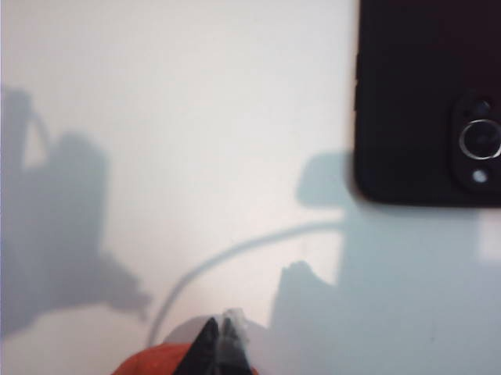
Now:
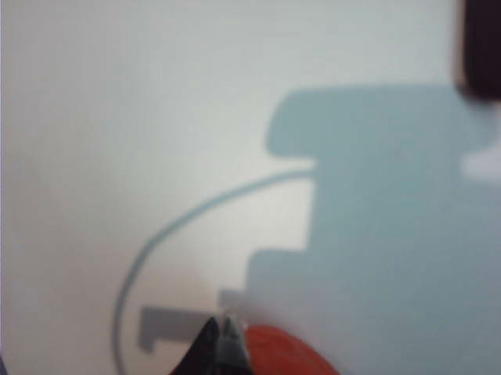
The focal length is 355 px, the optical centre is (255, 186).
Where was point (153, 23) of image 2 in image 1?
[109, 124]
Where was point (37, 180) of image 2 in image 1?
[6, 256]
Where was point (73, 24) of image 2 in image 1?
[46, 124]
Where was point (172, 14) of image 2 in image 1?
[124, 117]
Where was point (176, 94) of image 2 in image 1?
[125, 182]
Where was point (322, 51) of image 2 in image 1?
[242, 149]
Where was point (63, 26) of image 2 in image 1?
[37, 125]
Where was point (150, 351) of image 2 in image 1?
out of view
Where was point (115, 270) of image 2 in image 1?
[66, 340]
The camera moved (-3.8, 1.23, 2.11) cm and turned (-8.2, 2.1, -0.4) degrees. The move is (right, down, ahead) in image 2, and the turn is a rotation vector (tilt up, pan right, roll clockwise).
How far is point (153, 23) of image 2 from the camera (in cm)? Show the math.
In image 1: (109, 124)
Lens distortion: small
Corrected for the turn = (109, 124) rotated by (8.2, -2.1, 0.4) degrees = (88, 67)
Parallax in x = 88 - 153 = -65 px
Pixels from centre = 88 - 255 = -167 px
Depth = (focal length · move right - pixels from centre · move ahead) / parallax = (355 · (-3.8) - (-167) · 2.11) / (-65) = (-1349 - (-352.37)) / (-65) = -996.63 / (-65) = 15.3 cm
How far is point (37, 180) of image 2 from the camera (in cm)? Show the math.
In image 1: (6, 256)
Lens distortion: small
Corrected for the turn = (6, 256) rotated by (8.2, -2.1, 0.4) degrees = (-10, 204)
Parallax in x = -10 - 37 = -47 px
Pixels from centre = -10 - 255 = -265 px
Depth = (focal length · move right - pixels from centre · move ahead) / parallax = (355 · (-3.8) - (-265) · 2.11) / (-47) = (-1349 - (-559.15)) / (-47) = -789.85 / (-47) = 16.8 cm
